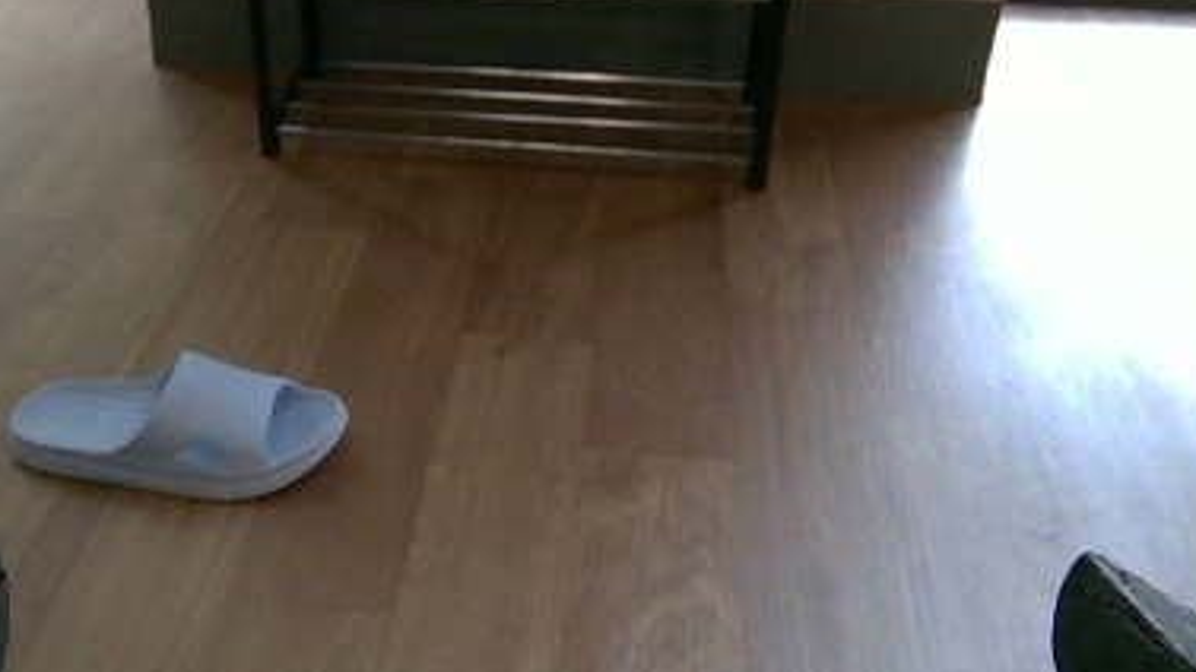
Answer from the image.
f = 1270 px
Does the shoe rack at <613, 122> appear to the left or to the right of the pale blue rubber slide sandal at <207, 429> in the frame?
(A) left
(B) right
B

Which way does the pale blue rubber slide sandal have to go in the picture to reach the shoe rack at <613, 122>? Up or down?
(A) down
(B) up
B

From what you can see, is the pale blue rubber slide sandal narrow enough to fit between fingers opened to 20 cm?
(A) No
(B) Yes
B

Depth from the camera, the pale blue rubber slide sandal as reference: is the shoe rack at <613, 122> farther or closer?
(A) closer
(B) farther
B

